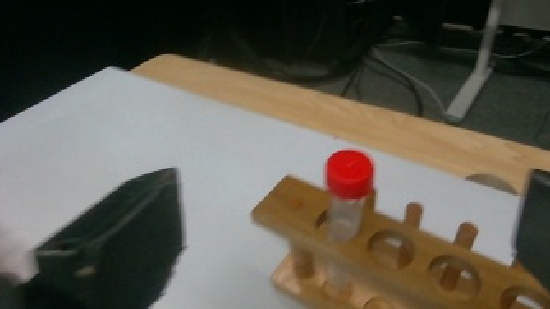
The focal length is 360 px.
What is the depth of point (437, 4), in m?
1.467
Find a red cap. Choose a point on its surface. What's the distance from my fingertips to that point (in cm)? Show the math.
Where the fingertips would meet: pixel (339, 184), depth ≈ 11.2 cm
Red cap: pixel (348, 165), depth ≈ 14.9 cm
Forward = object depth − fingertip depth = 14.9 − 11.2 = 3.7 cm
Right of the fingertips ≈ 0.7 cm
Down from the fingertips ≈ -0.6 cm
Total distance = √(forward² + right² + down²) = √(3.7² + 0.7² + (-0.6)²) = 3.8 cm
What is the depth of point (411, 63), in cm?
176.9
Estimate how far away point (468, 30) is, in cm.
197.1
